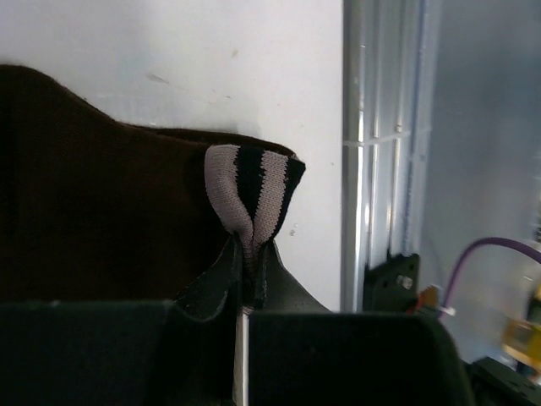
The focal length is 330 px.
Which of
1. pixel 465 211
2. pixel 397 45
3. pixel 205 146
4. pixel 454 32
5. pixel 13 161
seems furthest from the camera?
pixel 465 211

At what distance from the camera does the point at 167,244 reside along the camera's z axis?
0.148 meters

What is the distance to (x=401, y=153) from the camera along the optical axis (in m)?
0.253

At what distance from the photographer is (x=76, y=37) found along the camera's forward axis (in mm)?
113

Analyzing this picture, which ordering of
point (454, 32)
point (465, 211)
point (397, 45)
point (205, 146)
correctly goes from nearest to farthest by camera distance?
point (205, 146), point (397, 45), point (454, 32), point (465, 211)

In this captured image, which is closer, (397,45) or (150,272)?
(150,272)

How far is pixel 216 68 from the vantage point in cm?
14.8

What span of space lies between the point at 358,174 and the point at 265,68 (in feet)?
0.331

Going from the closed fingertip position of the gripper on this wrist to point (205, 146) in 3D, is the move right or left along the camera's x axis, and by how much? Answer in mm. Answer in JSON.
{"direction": "left", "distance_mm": 22}

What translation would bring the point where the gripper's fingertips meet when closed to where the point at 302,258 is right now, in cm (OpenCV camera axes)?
(2.7, 1.6, 6.3)

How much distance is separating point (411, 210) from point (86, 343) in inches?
11.11

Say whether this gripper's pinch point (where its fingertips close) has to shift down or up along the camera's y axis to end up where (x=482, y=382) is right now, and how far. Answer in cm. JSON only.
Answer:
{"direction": "down", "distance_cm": 10.7}

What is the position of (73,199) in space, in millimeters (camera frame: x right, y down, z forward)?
(-73, -2, 122)

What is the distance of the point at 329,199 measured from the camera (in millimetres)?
216

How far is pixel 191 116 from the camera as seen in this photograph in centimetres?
14.6

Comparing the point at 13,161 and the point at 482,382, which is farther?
the point at 482,382

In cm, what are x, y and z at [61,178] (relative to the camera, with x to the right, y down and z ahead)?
(-7.5, -1.0, 11.8)

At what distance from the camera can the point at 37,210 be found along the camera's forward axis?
0.116 metres

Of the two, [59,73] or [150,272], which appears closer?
[59,73]

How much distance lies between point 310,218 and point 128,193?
0.114m

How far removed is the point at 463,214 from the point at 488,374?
174 mm

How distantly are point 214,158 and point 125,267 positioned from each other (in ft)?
0.196

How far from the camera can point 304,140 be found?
0.628ft

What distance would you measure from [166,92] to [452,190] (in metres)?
0.293

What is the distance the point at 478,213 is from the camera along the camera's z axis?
38.0 cm

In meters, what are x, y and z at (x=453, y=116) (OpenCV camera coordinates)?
(0.164, -0.079, 0.292)

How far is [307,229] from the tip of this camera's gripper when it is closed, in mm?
67
